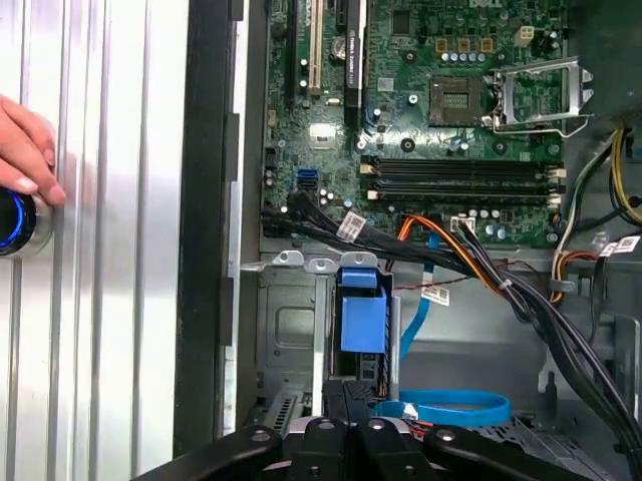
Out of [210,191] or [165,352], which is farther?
[165,352]

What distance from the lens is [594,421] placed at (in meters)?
0.278

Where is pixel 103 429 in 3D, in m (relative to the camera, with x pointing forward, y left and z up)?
(0.362, 0.198, -0.169)

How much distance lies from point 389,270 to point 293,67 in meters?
0.188

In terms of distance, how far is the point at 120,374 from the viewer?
36.2 centimetres

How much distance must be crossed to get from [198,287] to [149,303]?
21.2cm

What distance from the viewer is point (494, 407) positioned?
0.682 feet

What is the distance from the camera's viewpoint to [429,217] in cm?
30.2

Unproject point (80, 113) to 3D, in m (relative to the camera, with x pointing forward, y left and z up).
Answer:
(0.370, 0.225, 0.125)

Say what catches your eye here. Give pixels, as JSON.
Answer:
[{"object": "blue flat cable", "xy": [451, 409]}]

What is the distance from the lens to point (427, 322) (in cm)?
34.7

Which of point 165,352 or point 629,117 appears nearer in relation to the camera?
point 629,117

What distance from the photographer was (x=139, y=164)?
1.199 ft

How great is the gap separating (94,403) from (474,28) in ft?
1.546

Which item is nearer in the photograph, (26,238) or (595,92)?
(595,92)

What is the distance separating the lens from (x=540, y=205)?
32.3 cm

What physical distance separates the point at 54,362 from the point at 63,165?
184mm

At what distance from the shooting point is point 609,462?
0.260 m
